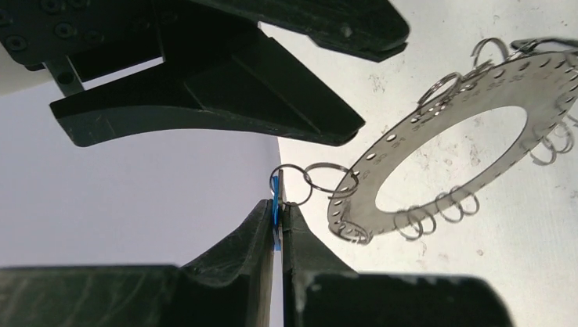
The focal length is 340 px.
> Depth of the surface at x=33, y=138 from the viewer?
0.611 m
> Which is farther from the spot the photo was taken from, the surface at x=272, y=59 or the surface at x=467, y=130?
The surface at x=467, y=130
> Of the surface at x=208, y=231 and the surface at x=458, y=151, which is a longer way from the camera?
The surface at x=208, y=231
> How far does the surface at x=453, y=49 sit from the surface at x=251, y=149?
0.526 m
